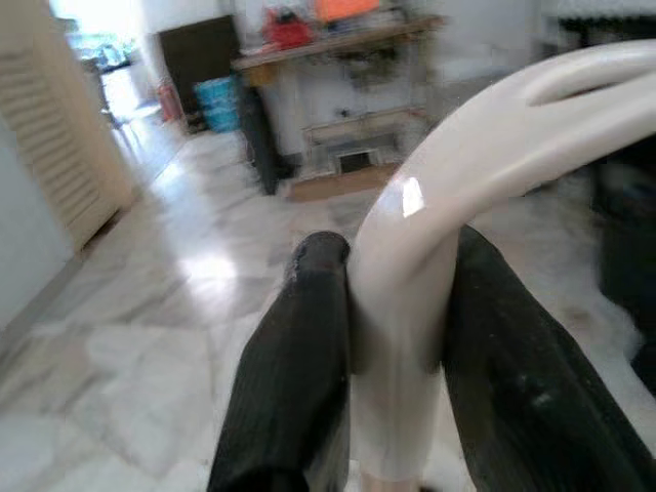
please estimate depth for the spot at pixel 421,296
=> Approximately 0.069 metres
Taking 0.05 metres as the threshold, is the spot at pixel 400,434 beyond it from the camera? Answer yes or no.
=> Yes
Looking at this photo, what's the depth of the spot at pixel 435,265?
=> Approximately 0.067 metres
